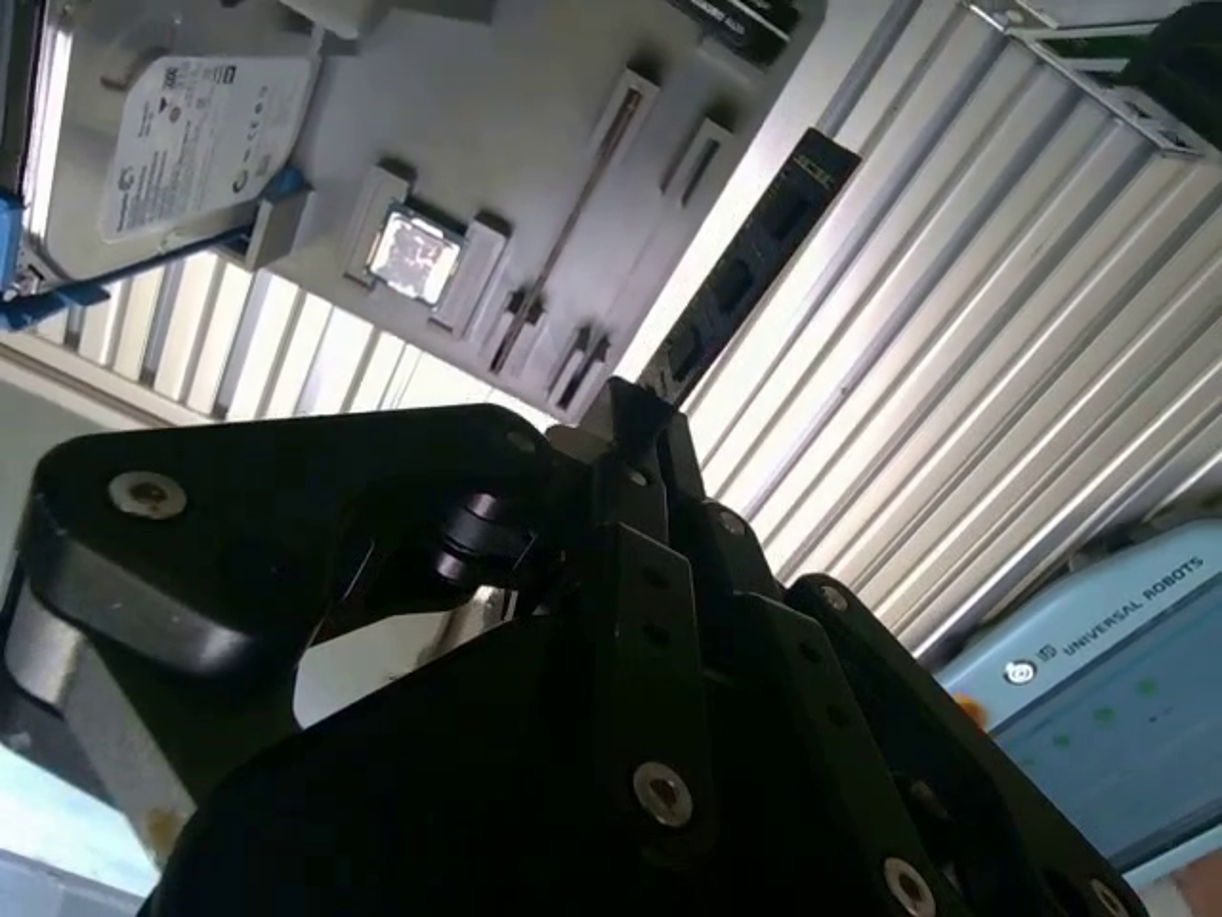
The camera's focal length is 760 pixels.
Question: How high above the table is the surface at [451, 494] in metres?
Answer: 0.256 m.

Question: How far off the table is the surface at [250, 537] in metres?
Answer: 0.281 m.

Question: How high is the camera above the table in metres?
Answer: 0.341 m.

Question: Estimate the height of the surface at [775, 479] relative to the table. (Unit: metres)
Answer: 0.000 m.

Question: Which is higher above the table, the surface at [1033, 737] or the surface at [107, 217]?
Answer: The surface at [107, 217].

